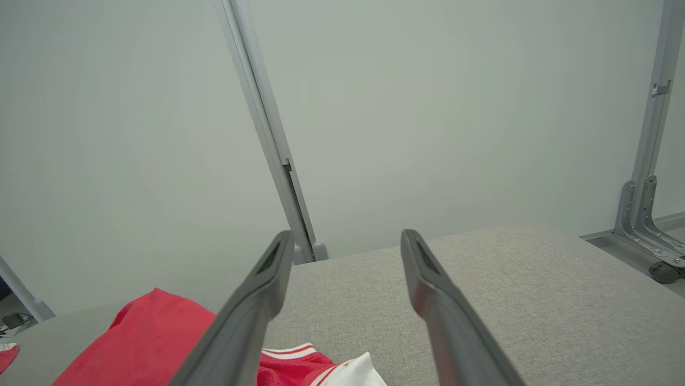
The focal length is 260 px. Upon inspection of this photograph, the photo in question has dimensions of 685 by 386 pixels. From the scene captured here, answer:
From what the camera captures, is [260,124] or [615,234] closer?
[260,124]

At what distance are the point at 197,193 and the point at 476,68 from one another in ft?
2.553

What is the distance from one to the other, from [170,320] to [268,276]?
270 millimetres

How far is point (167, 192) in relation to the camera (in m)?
0.725

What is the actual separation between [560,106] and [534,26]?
0.200m

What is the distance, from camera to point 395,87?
2.044 ft

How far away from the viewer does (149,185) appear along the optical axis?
71.8 cm

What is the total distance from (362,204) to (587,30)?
666 mm

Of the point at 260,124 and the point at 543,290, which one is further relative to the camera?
the point at 260,124

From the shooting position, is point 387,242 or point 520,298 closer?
point 520,298

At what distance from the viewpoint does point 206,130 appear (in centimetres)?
66.3

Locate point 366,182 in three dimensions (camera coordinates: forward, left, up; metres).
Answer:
(0.716, -0.067, 0.091)

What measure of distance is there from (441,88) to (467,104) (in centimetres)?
7.9

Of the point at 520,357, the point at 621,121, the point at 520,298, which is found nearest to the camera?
the point at 520,357

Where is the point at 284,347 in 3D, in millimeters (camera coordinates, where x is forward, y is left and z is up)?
(292, 64, -147)

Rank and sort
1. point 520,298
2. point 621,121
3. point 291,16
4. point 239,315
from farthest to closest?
1. point 621,121
2. point 291,16
3. point 520,298
4. point 239,315

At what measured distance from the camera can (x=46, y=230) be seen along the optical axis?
76.9 cm

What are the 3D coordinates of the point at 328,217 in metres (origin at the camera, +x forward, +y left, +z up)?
(0.760, 0.040, -0.007)

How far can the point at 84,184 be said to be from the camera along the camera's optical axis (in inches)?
28.15

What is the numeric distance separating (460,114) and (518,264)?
43.7 cm

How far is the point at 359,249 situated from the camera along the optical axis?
79.9 cm

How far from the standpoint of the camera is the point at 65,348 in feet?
1.251

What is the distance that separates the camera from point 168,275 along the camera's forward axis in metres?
0.833
